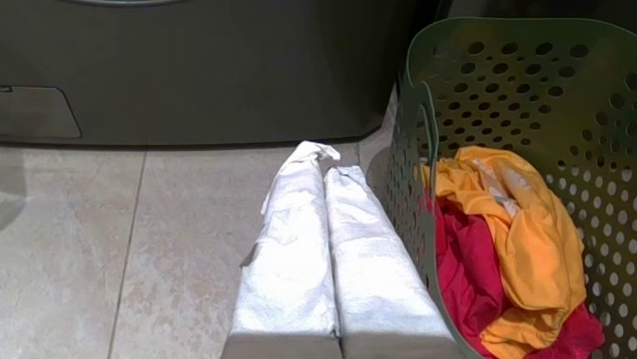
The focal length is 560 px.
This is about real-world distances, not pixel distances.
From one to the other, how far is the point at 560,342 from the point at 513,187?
0.618 feet

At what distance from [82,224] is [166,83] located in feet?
0.796

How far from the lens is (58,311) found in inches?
28.06

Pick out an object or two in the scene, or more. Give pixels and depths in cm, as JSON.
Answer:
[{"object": "basket", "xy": [580, 63], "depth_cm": 67.6}]

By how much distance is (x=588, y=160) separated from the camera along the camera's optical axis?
2.360 feet

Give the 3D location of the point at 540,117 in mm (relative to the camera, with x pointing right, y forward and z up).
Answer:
(280, 747, 77)

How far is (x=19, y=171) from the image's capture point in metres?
0.826

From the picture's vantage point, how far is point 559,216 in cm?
71.5

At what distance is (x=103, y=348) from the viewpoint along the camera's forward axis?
2.272 feet

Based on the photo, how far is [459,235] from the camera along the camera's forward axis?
0.639 meters

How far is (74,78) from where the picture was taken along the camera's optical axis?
28.39 inches

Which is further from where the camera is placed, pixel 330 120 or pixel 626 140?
pixel 330 120

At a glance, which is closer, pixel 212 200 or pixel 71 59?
pixel 71 59

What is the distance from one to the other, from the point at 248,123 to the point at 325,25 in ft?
0.663

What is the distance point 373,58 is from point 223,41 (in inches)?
7.81

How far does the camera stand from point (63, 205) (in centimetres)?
80.1

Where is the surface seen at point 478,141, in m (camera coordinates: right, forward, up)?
(0.213, 0.781, 0.051)
